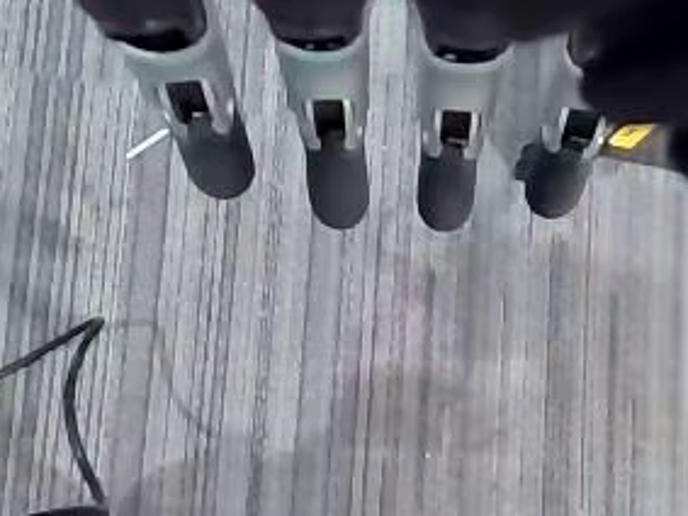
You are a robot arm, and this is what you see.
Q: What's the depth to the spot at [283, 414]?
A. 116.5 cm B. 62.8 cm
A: B
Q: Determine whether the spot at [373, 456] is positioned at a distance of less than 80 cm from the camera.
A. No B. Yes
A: B
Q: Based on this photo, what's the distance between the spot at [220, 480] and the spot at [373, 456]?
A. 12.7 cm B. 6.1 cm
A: A
